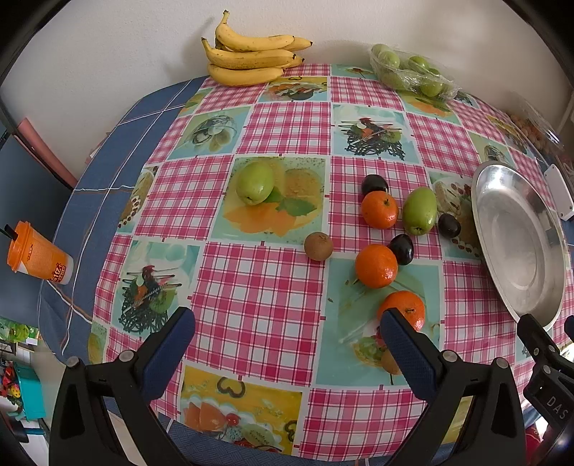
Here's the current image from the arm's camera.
Operator: Between the small brown kiwi located at x=318, y=245 and the large green fruit located at x=419, y=209, how far is it?
Robot: 100 millimetres.
Operator: Does a 50 millimetres opening suffice to grasp the small brown kiwi located at x=318, y=245 across its width?
Robot: Yes.
Operator: How far does the large green fruit located at x=419, y=209 lie from the point of view of this shot?
Robot: 171 millimetres.
Operator: Depth to the small brown kiwi located at x=318, y=245, please.
Robot: 181 millimetres.
